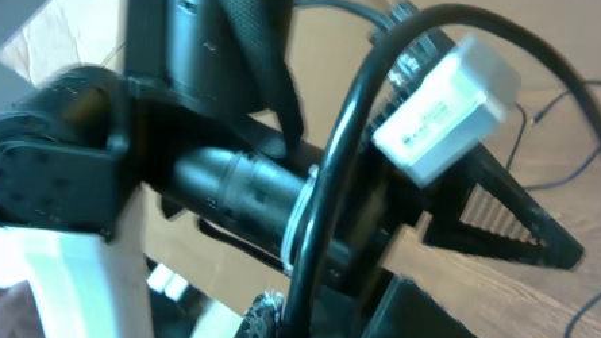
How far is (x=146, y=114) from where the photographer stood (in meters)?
0.207

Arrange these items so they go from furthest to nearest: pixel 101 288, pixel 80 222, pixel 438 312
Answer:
pixel 101 288 > pixel 80 222 > pixel 438 312

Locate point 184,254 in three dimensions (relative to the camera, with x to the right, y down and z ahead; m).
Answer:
(-0.249, 0.183, 0.944)

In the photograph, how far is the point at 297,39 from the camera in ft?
3.201

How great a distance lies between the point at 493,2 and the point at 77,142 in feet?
2.500

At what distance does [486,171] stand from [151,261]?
875 mm

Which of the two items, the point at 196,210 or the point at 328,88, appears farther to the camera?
the point at 328,88

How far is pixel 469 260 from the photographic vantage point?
0.745 m

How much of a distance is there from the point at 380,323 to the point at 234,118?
0.348 ft

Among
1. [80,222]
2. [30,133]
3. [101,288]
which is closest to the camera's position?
[30,133]

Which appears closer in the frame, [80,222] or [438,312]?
[438,312]

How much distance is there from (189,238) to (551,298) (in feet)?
2.220

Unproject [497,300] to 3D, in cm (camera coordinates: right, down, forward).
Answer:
(29.3, 19.6, 65.3)

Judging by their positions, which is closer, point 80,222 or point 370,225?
point 370,225

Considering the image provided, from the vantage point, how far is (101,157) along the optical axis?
0.619 ft

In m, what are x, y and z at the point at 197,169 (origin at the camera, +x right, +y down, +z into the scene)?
(-0.048, 0.000, 0.206)

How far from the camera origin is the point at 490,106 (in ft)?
0.434

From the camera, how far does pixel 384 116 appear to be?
15.4 centimetres

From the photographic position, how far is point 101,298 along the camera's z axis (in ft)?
0.794

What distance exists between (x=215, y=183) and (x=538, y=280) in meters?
0.583

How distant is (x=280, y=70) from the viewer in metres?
0.187

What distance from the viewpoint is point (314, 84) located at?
0.996 meters

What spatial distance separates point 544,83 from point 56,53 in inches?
37.86
